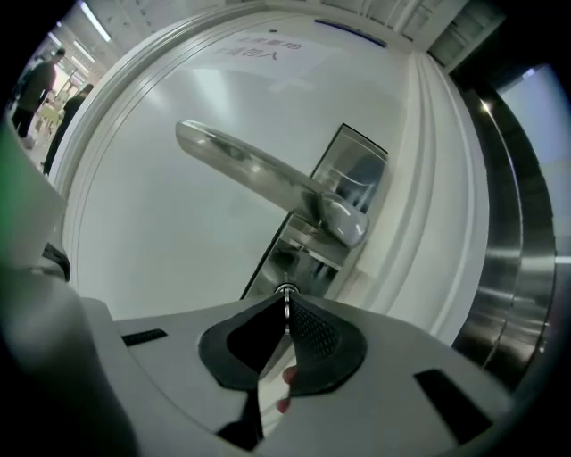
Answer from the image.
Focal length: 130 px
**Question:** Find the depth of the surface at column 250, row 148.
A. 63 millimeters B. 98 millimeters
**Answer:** A. 63 millimeters

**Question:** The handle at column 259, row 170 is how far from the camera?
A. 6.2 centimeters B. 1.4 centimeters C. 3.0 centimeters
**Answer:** A. 6.2 centimeters

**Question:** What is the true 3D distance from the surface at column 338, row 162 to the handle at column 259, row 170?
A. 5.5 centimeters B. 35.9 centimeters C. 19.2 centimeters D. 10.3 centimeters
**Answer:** D. 10.3 centimeters

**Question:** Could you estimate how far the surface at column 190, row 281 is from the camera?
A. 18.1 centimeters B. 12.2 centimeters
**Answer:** B. 12.2 centimeters

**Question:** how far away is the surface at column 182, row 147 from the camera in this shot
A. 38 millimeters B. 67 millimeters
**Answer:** B. 67 millimeters

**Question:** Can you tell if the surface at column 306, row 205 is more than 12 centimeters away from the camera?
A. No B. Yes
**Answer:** A. No

